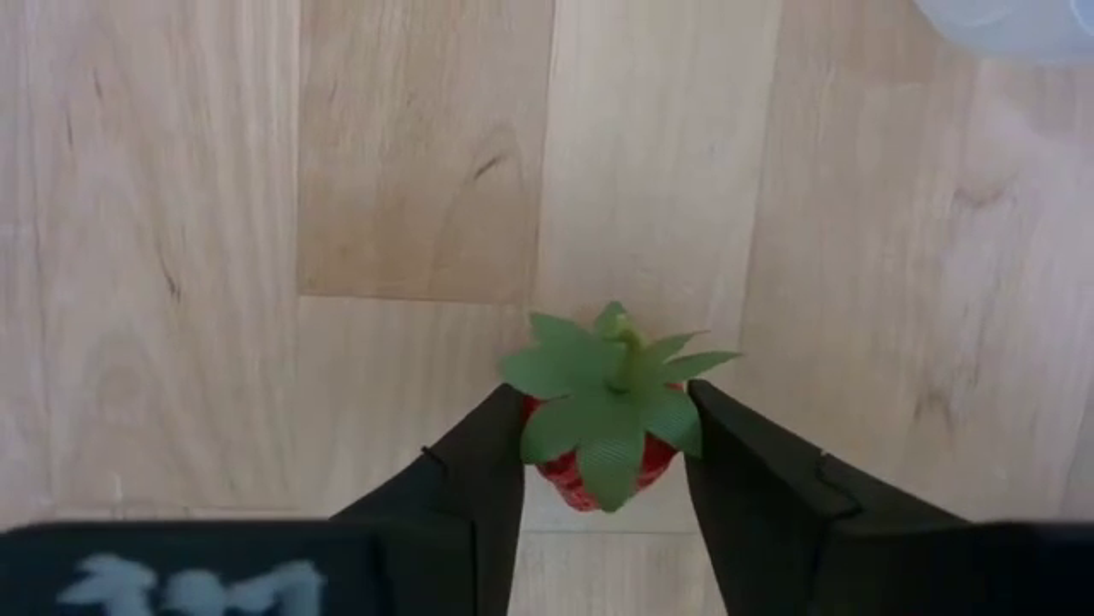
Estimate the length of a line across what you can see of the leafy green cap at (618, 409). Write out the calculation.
True span ≈ 3.7 cm
Edge pixels: (501, 363), (702, 442)
Apparent span = √((702 - 501)² + (442 - 363)²) = 216 px
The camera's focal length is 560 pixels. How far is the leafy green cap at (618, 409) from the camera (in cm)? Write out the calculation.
Distance = focal length · true span / apparent span = 560 · 3.7 / 216 = 9.6 cm
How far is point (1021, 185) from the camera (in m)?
0.126
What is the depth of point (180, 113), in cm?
10.2
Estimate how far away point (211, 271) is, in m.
0.108
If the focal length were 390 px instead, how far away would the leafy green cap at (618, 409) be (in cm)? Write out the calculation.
Distance = focal length · true span / apparent span = 390 · 3.7 / 216 = 6.7 cm
